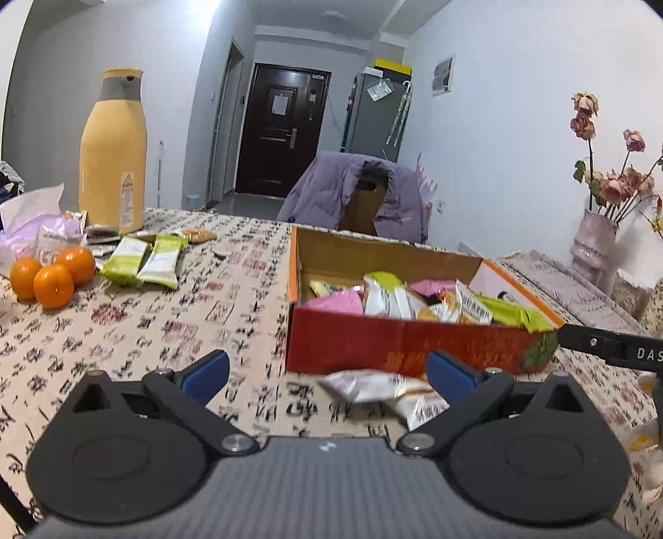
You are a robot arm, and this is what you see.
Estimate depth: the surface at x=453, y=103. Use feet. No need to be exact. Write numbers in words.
Six feet.
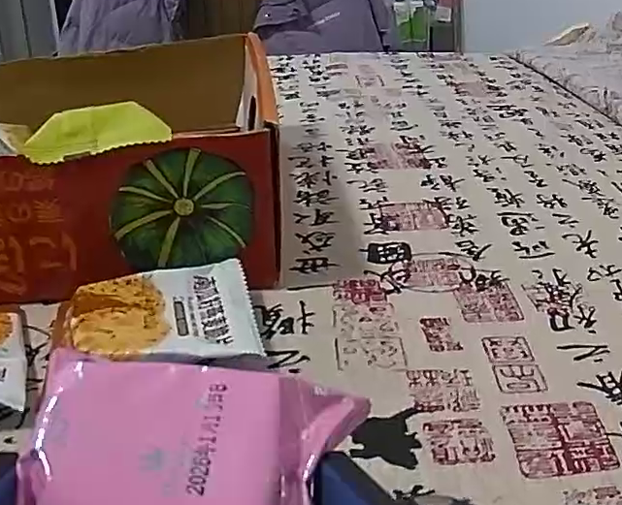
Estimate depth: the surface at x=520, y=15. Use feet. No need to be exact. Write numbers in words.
Five feet.
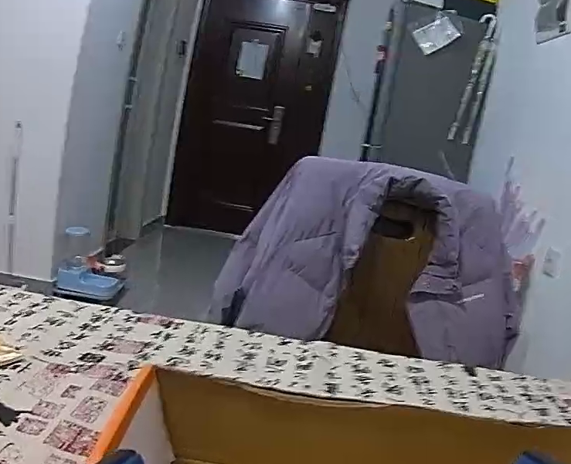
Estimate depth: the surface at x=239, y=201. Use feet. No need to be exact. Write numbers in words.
Sixteen feet.
